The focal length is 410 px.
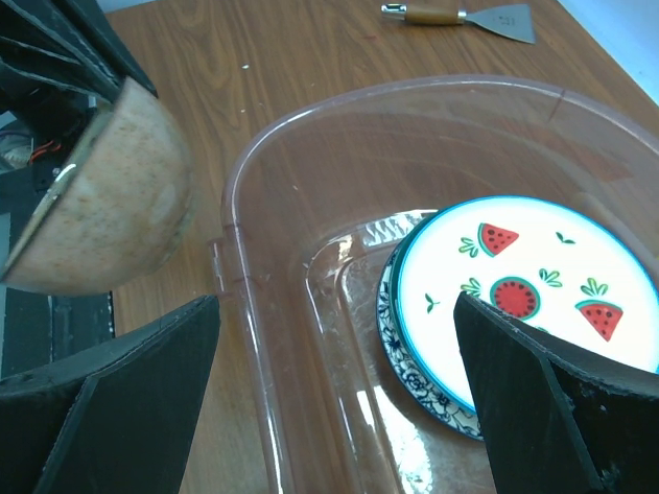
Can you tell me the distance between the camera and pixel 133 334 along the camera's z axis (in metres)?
0.104

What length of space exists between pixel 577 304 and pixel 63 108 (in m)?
0.616

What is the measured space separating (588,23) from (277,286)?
23.15 inches

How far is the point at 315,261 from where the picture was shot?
446 mm

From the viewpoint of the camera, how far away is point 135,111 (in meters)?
0.196

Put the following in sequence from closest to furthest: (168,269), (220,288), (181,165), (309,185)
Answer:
(181,165) → (220,288) → (309,185) → (168,269)

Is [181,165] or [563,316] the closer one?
[181,165]

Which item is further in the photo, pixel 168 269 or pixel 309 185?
pixel 168 269

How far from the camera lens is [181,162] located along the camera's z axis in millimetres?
214

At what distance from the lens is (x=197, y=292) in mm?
443

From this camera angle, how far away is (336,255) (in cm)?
44.8

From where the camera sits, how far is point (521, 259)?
0.357 meters

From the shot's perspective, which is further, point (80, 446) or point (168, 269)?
point (168, 269)

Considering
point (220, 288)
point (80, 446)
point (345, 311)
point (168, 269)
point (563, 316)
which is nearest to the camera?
point (80, 446)

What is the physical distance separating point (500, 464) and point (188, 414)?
0.289 ft

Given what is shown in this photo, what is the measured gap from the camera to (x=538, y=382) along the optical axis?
0.279 feet

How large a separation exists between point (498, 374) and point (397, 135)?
0.302m

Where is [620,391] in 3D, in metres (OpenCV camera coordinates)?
(0.045, 0.022, 0.061)

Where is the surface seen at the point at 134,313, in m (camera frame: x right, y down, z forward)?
(-0.207, 0.071, 0.438)

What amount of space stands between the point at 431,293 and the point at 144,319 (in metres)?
0.297

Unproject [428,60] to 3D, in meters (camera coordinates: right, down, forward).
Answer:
(0.140, -0.264, 0.579)

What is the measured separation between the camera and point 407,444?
35.7 centimetres

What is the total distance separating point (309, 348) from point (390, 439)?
0.112 metres
